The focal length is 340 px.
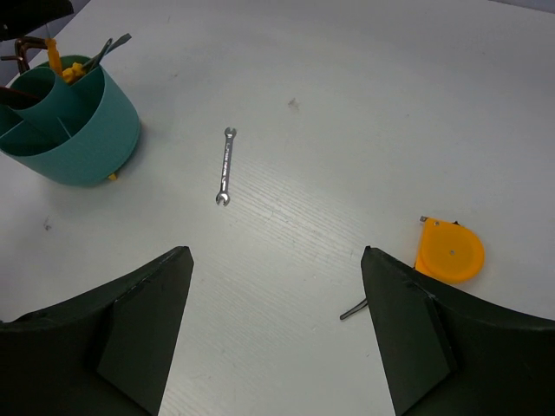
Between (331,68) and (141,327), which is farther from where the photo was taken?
(331,68)

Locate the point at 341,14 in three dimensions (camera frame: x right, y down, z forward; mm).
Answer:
(96, -278, 490)

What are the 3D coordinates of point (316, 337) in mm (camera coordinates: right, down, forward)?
(40, 125, 324)

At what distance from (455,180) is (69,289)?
1.474ft

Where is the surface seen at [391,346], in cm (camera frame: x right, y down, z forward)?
(3.7, 4.5, 10.9)

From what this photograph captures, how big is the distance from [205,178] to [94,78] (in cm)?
17.5

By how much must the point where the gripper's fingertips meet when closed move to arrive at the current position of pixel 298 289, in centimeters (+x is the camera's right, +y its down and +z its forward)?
(2.4, 6.3, 19.6)

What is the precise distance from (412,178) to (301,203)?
0.405 feet

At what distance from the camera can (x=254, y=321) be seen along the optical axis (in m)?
0.34

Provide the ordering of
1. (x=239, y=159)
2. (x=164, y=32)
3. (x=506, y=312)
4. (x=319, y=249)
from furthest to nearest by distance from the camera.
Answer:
(x=164, y=32), (x=239, y=159), (x=319, y=249), (x=506, y=312)

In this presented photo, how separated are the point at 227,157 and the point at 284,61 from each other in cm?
16.4

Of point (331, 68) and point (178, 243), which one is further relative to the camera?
point (331, 68)

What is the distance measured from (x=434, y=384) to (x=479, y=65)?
0.45m

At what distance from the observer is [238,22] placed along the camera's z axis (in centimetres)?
52.5

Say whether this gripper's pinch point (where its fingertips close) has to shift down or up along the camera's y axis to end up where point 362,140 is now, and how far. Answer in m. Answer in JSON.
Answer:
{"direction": "up", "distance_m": 0.098}

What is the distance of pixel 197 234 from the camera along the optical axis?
392 millimetres

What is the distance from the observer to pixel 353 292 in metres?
0.33

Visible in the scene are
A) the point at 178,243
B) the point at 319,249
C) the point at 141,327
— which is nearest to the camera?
the point at 141,327

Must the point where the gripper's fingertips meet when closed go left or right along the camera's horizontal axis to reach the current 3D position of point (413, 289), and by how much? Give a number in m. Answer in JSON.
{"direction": "right", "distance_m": 0.038}

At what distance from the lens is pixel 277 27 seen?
19.85 inches

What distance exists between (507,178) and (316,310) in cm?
24.0

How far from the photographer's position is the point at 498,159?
35.9 cm

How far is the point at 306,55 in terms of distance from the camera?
0.47 meters

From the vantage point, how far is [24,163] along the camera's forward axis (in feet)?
1.22

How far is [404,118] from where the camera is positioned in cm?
40.1

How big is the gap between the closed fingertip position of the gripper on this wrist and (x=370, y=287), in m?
0.04
